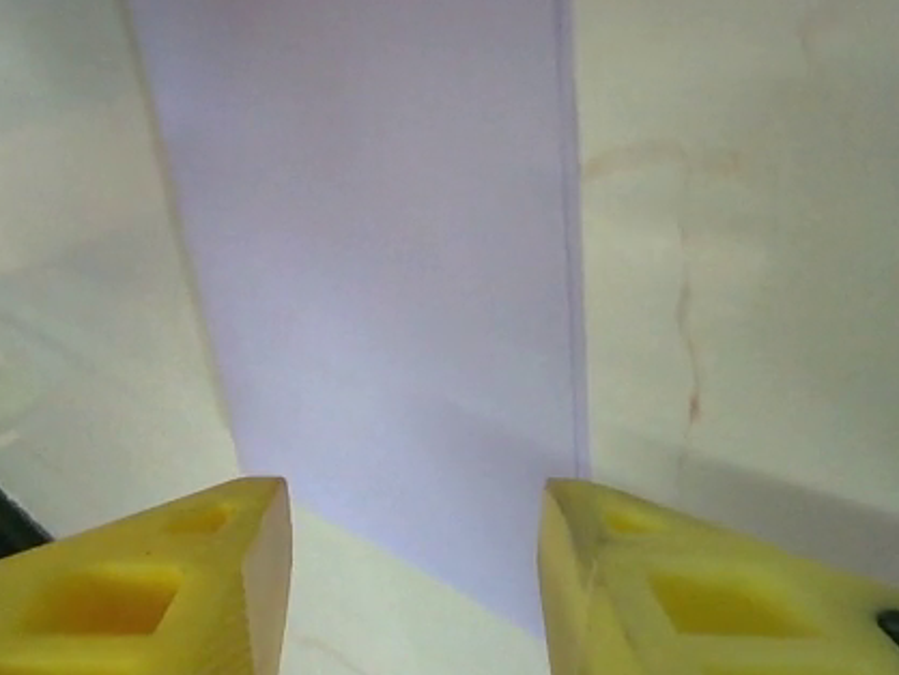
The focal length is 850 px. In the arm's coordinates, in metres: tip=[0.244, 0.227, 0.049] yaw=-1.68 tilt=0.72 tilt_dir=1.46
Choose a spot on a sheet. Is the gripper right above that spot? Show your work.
Sheet: at (366, 130)
Spot straight below the gripper: (599, 359)
Gap right in the image ≈ -0.045 m
Gap up in the image ≈ 0.024 m
Image right, in the arm's axes = (cos(yaw), sin(yaw)) = (cos(-1.68), sin(-1.68)) = (-0.109, -0.994)
Image up, in the arm's axes = (-sin(yaw), cos(yaw)) = (0.994, -0.109)
Move = gap right · image right + gap up · image up = -0.045 · (-0.109, -0.994) + 0.024 · (0.994, -0.109) = (0.029, 0.042) m
New position = tip + move = (0.244, 0.227) + (0.029, 0.042) = (0.273, 0.269) m
Distance to move = √(0.029² + 0.042²) = 0.051 m
Lined up (within 0.02 m)? 0.051 ≥ 0.02, so no
